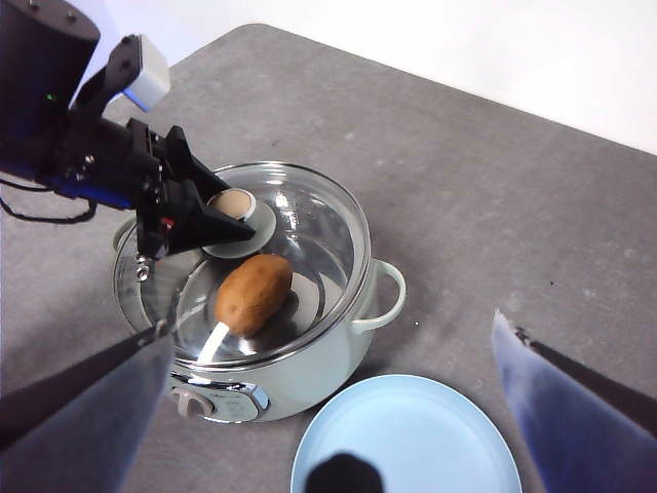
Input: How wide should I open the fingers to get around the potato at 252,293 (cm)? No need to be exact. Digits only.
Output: 6
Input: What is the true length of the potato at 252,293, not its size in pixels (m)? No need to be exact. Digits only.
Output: 0.09
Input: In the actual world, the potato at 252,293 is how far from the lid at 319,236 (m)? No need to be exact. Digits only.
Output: 0.10
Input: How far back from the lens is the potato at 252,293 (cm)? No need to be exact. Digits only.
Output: 45
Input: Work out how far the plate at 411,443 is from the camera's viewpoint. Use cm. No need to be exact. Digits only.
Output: 45
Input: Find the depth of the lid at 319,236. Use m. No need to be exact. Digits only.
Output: 0.51
